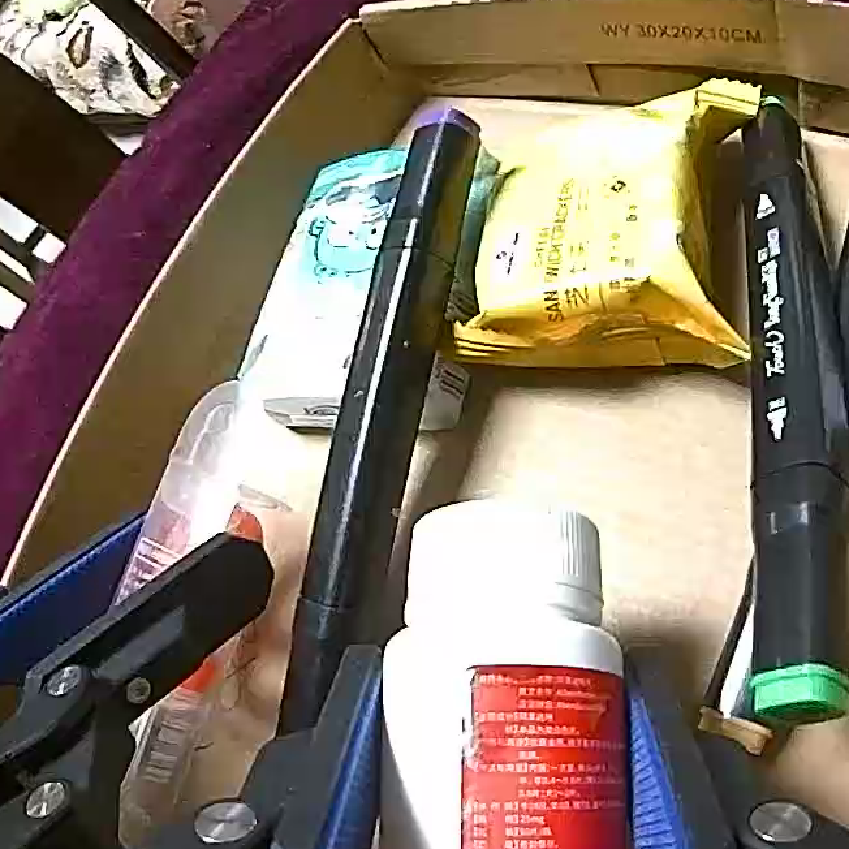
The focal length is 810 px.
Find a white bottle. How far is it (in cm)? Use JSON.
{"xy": [504, 671], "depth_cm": 9.5}
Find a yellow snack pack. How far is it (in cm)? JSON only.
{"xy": [598, 241], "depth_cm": 14.9}
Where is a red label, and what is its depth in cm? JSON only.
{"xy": [547, 729], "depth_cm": 9.3}
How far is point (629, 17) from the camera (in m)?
0.172
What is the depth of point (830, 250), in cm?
16.2
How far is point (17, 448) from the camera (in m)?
0.244
